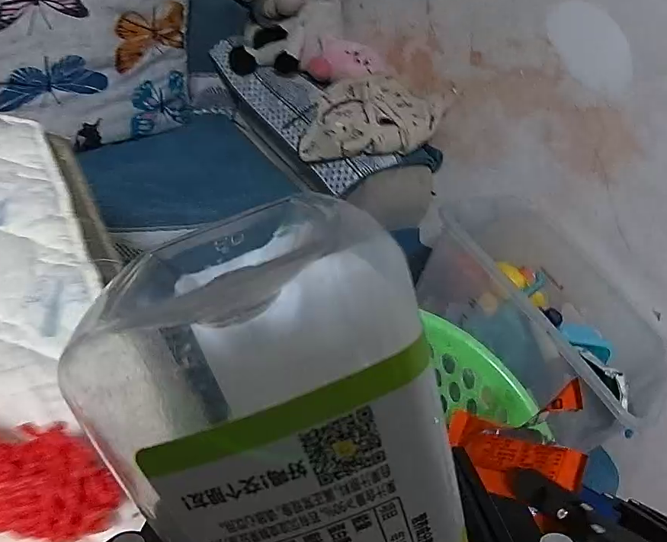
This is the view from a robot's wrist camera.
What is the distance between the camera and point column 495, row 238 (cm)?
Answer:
Close to 85 centimeters.
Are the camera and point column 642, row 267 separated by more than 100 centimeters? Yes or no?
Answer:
no
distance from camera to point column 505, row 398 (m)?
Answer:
About 0.38 meters.
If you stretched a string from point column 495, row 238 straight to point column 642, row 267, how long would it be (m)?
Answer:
Around 0.29 meters.
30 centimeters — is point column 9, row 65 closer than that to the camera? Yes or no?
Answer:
no
